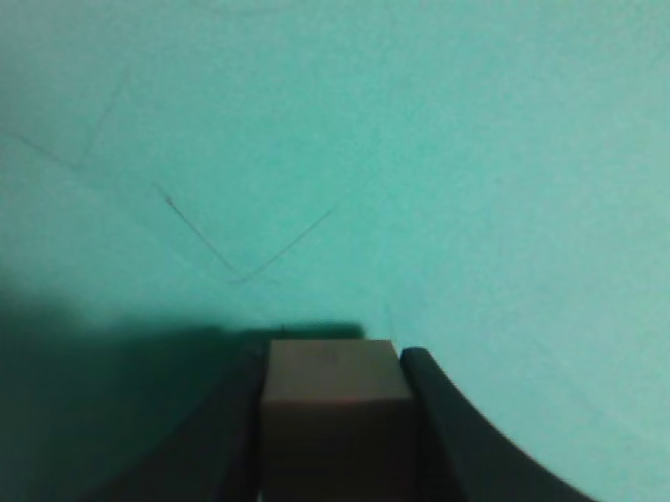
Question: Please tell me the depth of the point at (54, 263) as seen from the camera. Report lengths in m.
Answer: approx. 0.128 metres

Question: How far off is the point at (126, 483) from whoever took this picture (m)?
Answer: approx. 0.067 metres

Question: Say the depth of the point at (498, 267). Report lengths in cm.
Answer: approx. 13.7 centimetres

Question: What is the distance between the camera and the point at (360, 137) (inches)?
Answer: approx. 5.1 inches

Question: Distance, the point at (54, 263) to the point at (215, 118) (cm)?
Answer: approx. 5.3 centimetres

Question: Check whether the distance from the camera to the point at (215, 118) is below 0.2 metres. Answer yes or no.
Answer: yes

